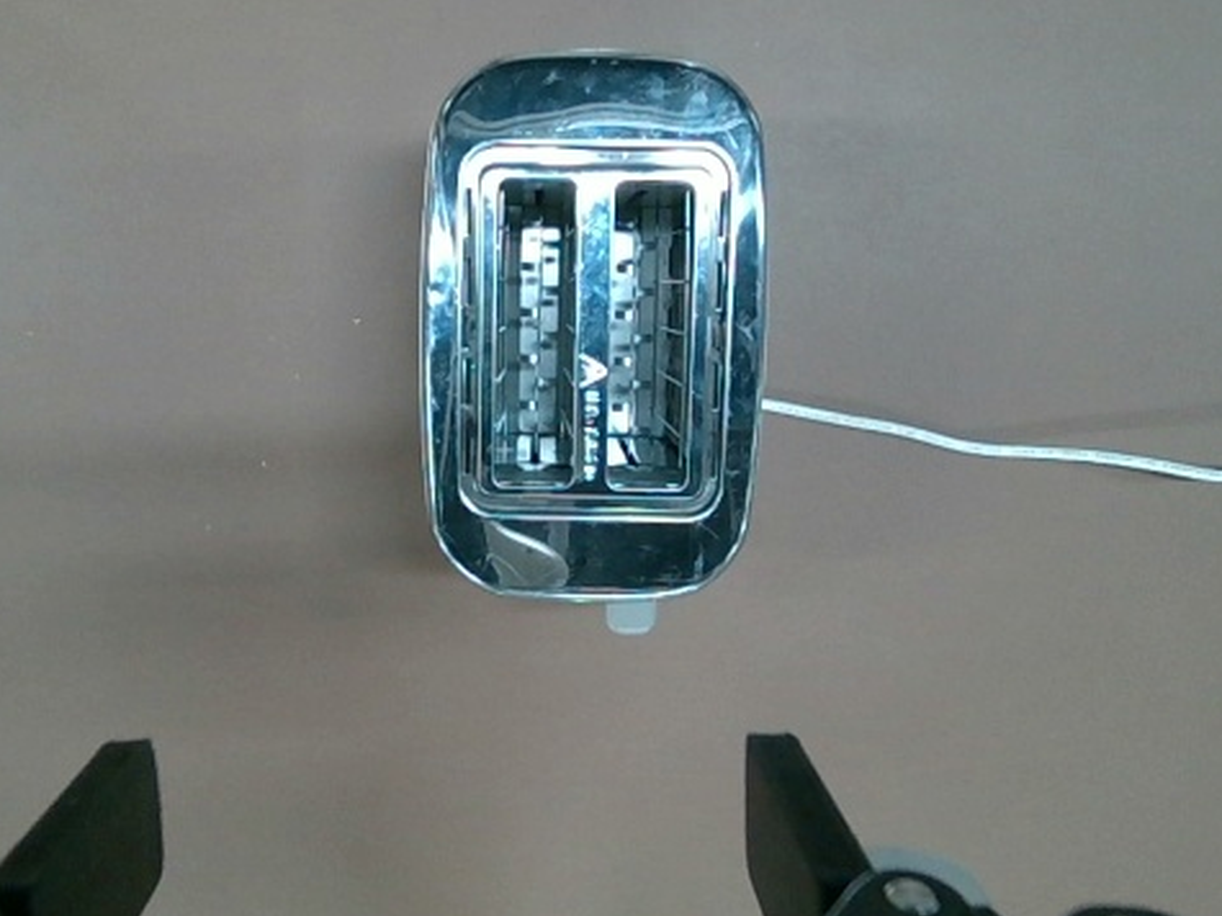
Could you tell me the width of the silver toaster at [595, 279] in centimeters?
To fit around the silver toaster at [595, 279], the fingers should spread 15 cm.
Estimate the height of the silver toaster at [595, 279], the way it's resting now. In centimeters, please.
The silver toaster at [595, 279] rises 18 cm from the work surface.
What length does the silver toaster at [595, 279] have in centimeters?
The estimate for the length of the silver toaster at [595, 279] is 24 cm.
